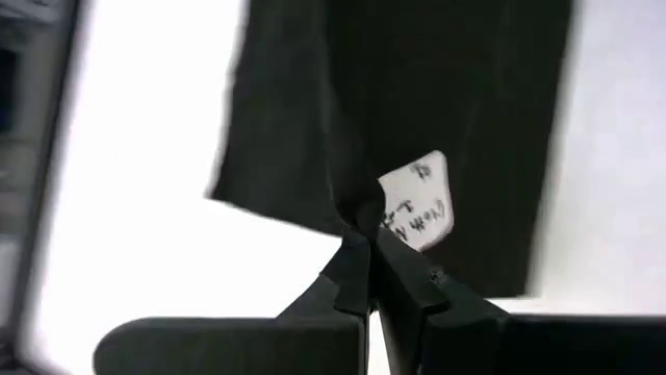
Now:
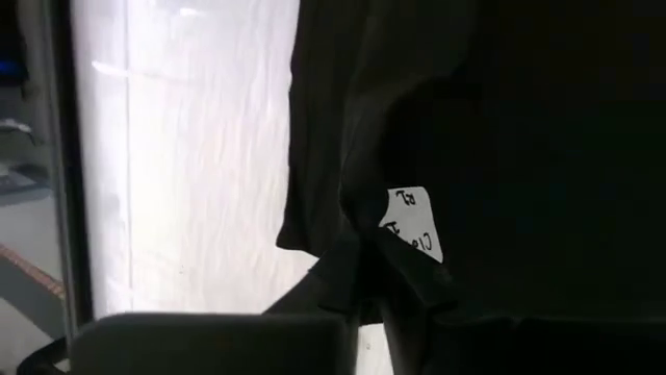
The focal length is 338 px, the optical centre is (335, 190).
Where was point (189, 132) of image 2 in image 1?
[143, 122]
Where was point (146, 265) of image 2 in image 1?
[88, 229]
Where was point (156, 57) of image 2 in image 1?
[128, 71]
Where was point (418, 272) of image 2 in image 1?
on the gripper
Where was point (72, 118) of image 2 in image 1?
[54, 113]
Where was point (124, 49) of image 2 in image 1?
[106, 65]
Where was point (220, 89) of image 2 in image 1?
[169, 92]
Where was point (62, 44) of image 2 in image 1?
[61, 60]
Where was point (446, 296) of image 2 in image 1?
on the gripper
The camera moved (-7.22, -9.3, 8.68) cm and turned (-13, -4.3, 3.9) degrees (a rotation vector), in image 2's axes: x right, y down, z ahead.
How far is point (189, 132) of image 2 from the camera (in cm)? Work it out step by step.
Same point in image 1: (143, 122)
Lens distortion: small
Without the rotation = (143, 122) rotated by (13, 4.3, -3.9) degrees = (157, 55)
Shift in y = 55 − 132 = -77 px
Pixels from centre = 55 − 190 = -135 px
Depth = (focal length × move down − pixels from centre × move ahead) ÷ shift = (338 × (-9.3) − (-135) × 8.68) ÷ (-77) = (-3143.4 − (-1171.8)) ÷ (-77) = -1971.6 ÷ (-77) = 25.6 cm
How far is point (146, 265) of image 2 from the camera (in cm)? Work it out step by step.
Same point in image 1: (88, 229)
Lens distortion: small
Without the rotation = (88, 229) rotated by (13, 4.3, -3.9) degrees = (127, 167)
Shift in y = 167 − 265 = -98 px
Pixels from centre = 167 − 190 = -23 px
Depth = (focal length × move down − pixels from centre × move ahead) ÷ shift = (338 × (-9.3) − (-23) × 8.68) ÷ (-98) = (-3143.4 − (-199.64)) ÷ (-98) = -2943.76 ÷ (-98) = 30.0 cm
